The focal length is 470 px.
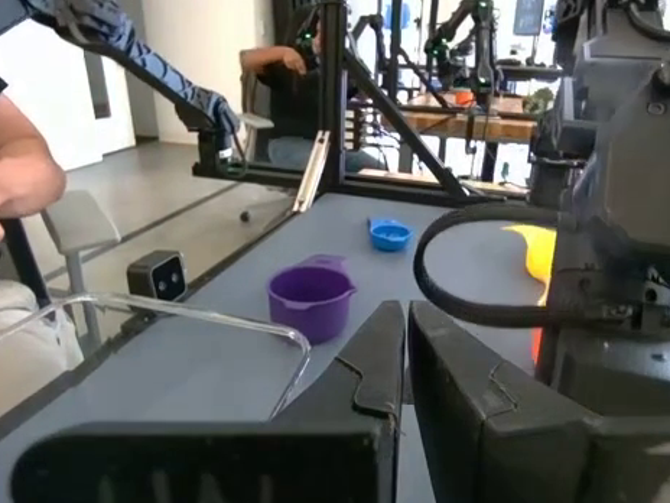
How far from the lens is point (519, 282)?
537 millimetres

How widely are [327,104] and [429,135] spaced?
1.629m

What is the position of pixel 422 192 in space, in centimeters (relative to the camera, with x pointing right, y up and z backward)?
(15.6, 10.4, -82.0)

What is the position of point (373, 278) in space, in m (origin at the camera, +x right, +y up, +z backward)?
(0.046, -0.031, -0.543)

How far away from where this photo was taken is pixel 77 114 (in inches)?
163.57

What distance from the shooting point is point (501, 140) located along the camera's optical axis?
2221 mm

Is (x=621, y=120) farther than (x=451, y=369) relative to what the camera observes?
Yes

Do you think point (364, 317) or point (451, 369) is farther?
point (364, 317)

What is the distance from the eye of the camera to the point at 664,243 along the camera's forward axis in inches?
5.89

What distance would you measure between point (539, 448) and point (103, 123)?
16.500 feet

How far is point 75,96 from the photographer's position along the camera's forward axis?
13.532 feet

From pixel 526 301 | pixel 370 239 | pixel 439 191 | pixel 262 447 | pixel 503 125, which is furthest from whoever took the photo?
pixel 503 125

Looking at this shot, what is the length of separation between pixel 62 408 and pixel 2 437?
37 mm

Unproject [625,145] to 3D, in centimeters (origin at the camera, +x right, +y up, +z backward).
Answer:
(10.6, 3.9, -16.2)

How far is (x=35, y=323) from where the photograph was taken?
0.458 meters

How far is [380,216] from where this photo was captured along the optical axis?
2.450ft

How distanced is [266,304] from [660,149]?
390 millimetres

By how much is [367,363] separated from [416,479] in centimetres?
25.2

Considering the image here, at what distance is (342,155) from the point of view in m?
0.842

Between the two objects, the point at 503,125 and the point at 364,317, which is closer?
the point at 364,317

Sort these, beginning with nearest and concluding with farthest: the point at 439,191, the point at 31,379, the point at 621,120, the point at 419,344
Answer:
1. the point at 419,344
2. the point at 621,120
3. the point at 31,379
4. the point at 439,191

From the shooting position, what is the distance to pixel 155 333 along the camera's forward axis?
0.440 meters
